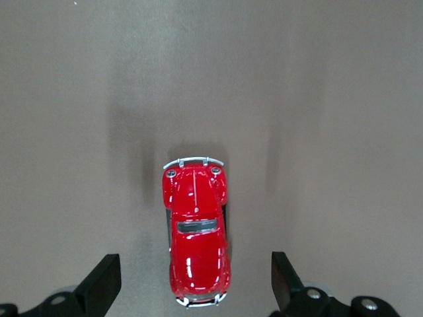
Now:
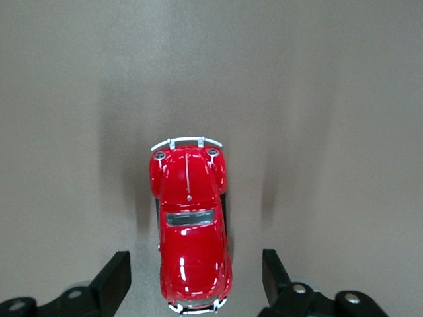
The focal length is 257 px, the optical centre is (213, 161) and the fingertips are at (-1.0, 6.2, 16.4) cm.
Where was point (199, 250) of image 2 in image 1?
[203, 253]
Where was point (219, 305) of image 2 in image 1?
[220, 299]
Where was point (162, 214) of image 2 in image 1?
[173, 223]
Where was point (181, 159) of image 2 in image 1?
[189, 176]
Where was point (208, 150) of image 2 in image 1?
[212, 169]
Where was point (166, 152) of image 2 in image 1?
[176, 170]
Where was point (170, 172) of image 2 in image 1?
[180, 188]
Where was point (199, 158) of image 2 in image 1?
[204, 176]
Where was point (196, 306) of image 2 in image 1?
[200, 300]
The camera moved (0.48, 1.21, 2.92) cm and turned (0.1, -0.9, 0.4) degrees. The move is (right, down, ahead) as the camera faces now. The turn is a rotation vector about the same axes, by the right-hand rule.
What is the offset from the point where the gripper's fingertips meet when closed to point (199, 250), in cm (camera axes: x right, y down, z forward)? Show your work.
Match in image 1: (203, 253)
Lens distortion: small
Corrected for the turn = (203, 253) rotated by (-0.1, 0.9, -0.4) degrees = (208, 254)
Shift in x = 208 - 199 = 9 px, too small to triangulate
Depth by eye ≈ 14.5 cm
Right of the camera = (x - centre x) · depth / focal length = (199 - 213) · 14.5 / 257 = -0.8 cm
Down from the camera = (y - centre y) · depth / focal length = (250 - 161) · 14.5 / 257 = 5.0 cm
Offset = (right, down, depth) - fingertips = (-0.8, 5.0, 14.5) - (-1.0, 6.2, 16.4) = (0.2, -1.2, -1.9) cm
Would the fingertips close on that exact spot? maybe
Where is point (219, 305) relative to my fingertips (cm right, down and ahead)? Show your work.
Match in image 1: (220, 299)
Lens distortion: small
Corrected for the turn = (220, 299) rotated by (-0.1, 0.9, -0.4) degrees = (225, 300)
Shift in x = 225 - 219 = 6 px, too small to triangulate
Depth by eye ≈ 16.5 cm
Right of the camera = (x - centre x) · depth / focal length = (219 - 213) · 16.5 / 257 = 0.4 cm
Down from the camera = (y - centre y) · depth / focal length = (305 - 161) · 16.5 / 257 = 9.2 cm
Offset = (right, down, depth) - fingertips = (0.4, 9.2, 16.5) - (-1.0, 6.2, 16.4) = (1.4, 3.0, 0.1) cm
Would the fingertips close on that exact spot? no
